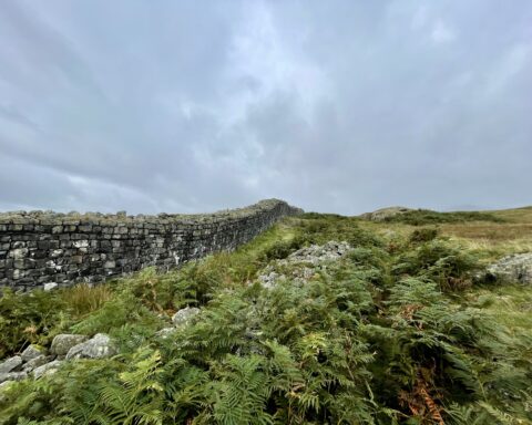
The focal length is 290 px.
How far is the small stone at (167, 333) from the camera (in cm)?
348.3
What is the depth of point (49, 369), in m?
3.092
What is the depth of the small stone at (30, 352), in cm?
366.2
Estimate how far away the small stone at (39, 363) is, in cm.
343.2
